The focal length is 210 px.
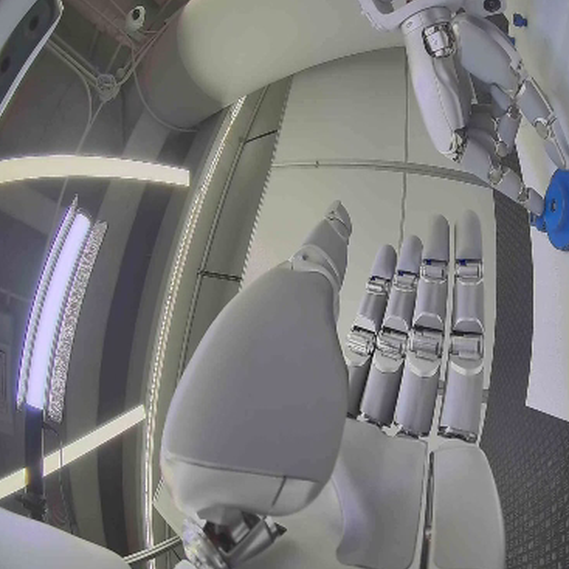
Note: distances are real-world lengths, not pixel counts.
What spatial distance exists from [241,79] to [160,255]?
4.114ft

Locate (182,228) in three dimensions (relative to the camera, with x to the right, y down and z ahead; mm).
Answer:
(-803, -348, 1544)

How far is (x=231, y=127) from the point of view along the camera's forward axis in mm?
1798

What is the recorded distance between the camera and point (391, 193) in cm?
85.9

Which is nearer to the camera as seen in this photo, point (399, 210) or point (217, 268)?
point (399, 210)

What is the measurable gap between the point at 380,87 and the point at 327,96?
341 millimetres

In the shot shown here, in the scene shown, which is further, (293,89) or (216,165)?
(216,165)

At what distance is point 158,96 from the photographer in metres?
1.388

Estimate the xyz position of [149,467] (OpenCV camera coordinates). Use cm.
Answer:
(-125.5, 125.4, 141.1)

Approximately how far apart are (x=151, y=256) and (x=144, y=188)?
0.483 m

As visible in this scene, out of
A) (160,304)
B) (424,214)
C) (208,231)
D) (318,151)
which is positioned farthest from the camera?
(208,231)

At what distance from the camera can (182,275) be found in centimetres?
166.5

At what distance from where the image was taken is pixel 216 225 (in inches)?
73.39

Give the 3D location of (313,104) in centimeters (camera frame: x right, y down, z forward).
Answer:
(16.2, -95.5, 120.1)

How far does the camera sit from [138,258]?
5.218 feet

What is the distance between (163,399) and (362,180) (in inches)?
77.05

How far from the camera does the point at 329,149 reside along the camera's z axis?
1.075m

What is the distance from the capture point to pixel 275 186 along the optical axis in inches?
48.05

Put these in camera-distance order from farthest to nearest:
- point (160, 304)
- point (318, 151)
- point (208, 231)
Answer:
point (208, 231) → point (160, 304) → point (318, 151)

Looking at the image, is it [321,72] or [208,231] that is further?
[208,231]

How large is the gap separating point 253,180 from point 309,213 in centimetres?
86.9

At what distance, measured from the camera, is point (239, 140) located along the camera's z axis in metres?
1.913

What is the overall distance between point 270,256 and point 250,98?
65.40 inches
